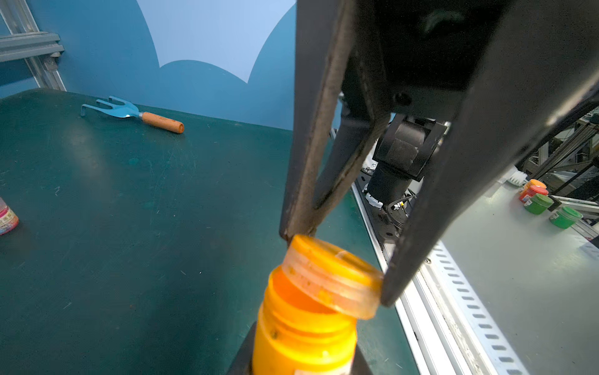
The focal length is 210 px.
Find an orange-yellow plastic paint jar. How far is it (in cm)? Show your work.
Position in the image: (306, 335)
Endpoints: (263, 300), (356, 328)
Size in pixels = sqrt((356 - 263)**2 + (328 - 300)**2) = 97 px
True size ~ 3.0 cm
Distance = focal length * true size / size in pixels = 210 * 3.0 / 97 = 6.5 cm
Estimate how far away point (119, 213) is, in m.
0.268
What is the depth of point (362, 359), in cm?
6.9
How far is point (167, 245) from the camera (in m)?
0.250
